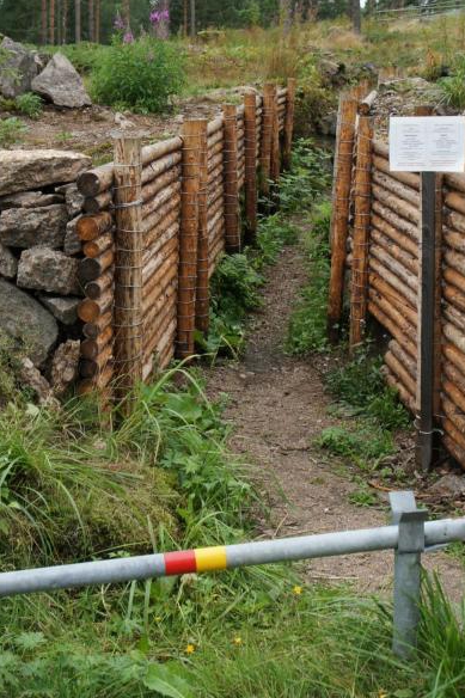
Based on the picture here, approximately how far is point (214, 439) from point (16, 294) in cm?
134

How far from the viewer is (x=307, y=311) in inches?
332

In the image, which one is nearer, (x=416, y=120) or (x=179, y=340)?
(x=416, y=120)

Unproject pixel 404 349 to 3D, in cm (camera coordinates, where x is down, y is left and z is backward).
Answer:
(0, -114, -630)

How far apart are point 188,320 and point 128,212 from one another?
208 cm

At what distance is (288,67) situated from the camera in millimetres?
15063

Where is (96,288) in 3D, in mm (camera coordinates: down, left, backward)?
(-297, 668, -4657)

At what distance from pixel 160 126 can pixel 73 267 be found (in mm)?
5809

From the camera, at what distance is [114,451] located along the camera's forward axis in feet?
14.3

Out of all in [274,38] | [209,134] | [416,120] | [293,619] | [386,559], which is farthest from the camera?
[274,38]

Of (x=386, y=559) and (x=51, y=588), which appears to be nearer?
(x=51, y=588)

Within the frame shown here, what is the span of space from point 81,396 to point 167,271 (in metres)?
1.91

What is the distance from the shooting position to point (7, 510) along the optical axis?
3.68m

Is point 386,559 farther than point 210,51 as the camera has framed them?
No

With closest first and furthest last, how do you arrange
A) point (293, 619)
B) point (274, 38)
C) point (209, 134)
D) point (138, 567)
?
point (138, 567) < point (293, 619) < point (209, 134) < point (274, 38)

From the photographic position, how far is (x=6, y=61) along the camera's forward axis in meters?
10.6

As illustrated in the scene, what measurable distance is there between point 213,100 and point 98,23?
26013 millimetres

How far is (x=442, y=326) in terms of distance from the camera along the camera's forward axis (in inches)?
218

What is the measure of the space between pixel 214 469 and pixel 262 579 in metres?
0.90

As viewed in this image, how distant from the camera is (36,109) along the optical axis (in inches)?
401

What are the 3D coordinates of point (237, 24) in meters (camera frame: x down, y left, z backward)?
(-15.15, -0.22, -43.45)

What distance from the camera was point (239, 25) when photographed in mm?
42326

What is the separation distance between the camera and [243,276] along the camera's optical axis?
8.93m
